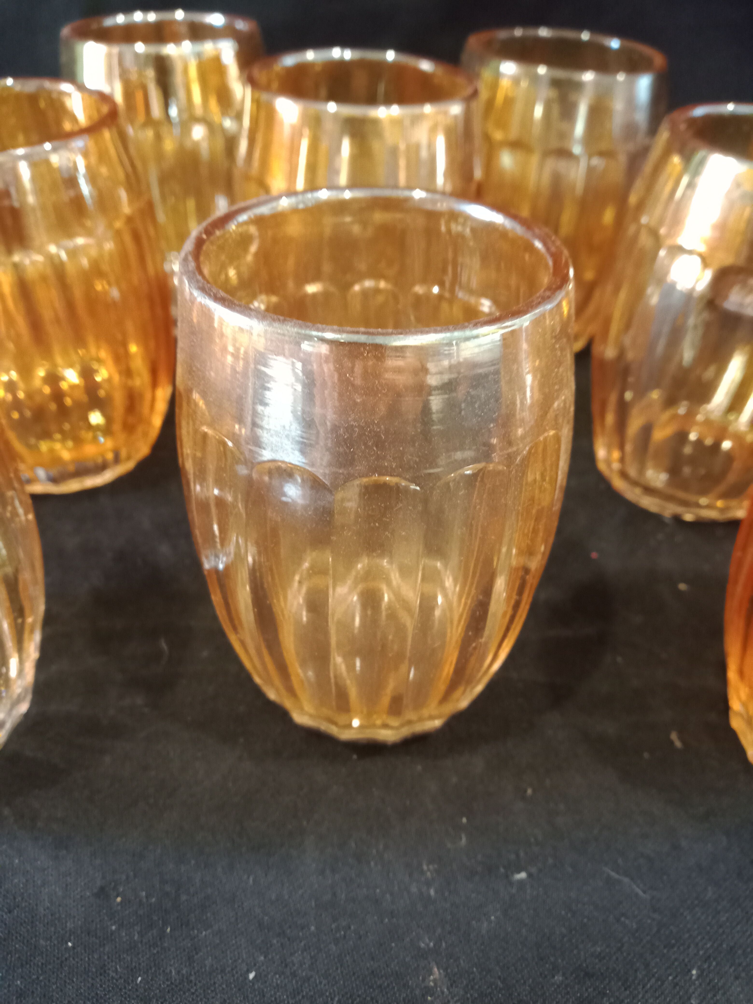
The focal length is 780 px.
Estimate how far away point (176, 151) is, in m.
0.26
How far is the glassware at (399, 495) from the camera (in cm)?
16.2
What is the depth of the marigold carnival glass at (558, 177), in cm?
28.2
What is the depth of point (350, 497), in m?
0.12
